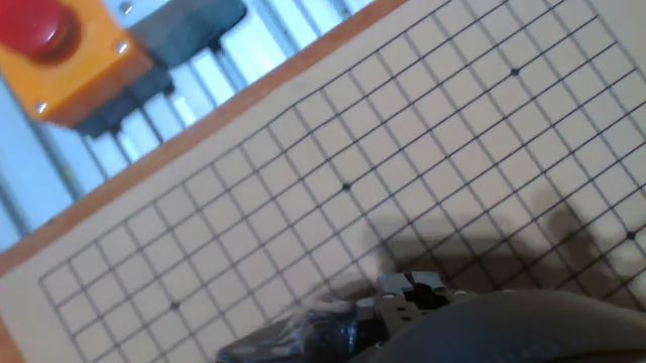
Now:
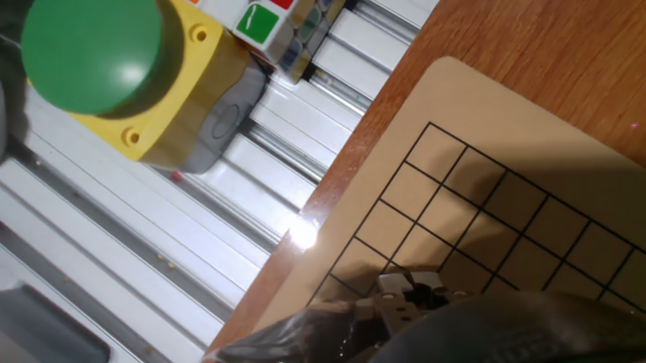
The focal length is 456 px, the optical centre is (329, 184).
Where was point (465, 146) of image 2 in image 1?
out of view
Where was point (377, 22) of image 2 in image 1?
out of view
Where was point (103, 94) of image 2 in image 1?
out of view
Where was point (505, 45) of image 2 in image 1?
out of view
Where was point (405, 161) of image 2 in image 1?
out of view
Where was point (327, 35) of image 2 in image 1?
out of view
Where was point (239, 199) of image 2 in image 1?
out of view
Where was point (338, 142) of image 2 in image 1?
out of view
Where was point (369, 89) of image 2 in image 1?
out of view
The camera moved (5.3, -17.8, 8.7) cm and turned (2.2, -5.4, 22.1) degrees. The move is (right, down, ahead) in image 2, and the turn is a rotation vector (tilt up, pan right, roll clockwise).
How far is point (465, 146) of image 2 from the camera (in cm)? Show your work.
Same point in image 1: out of view, so can't triangulate
Depth ≈ 23.5 cm
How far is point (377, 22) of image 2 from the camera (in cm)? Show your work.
Same point in image 1: out of view, so can't triangulate
Depth ≈ 25.1 cm
